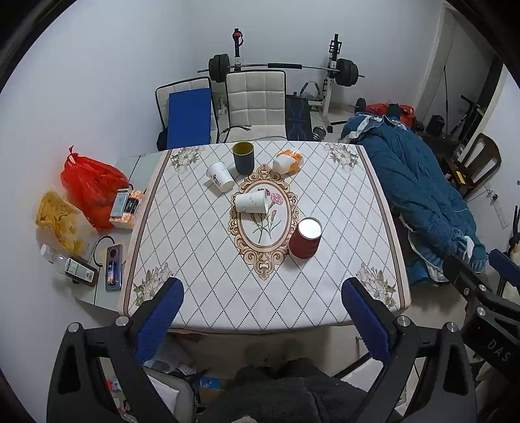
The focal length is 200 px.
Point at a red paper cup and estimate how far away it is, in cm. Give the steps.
Pixel: (305, 238)
Edges: (293, 231), (319, 244)
Apparent span = sqrt((319 - 293)^2 + (244 - 231)^2) = 29 px
Physical span ≈ 7.2 cm
Distance from the camera = focal length * physical span / apparent span = 200 * 7.2 / 29 = 49.7 cm
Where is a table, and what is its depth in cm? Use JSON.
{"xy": [325, 309], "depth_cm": 46.6}
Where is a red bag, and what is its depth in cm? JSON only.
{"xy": [93, 192], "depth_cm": 51.2}
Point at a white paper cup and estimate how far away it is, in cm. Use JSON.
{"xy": [252, 201], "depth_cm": 56.7}
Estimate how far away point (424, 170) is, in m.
1.138
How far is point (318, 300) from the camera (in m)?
0.480
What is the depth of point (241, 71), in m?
1.037
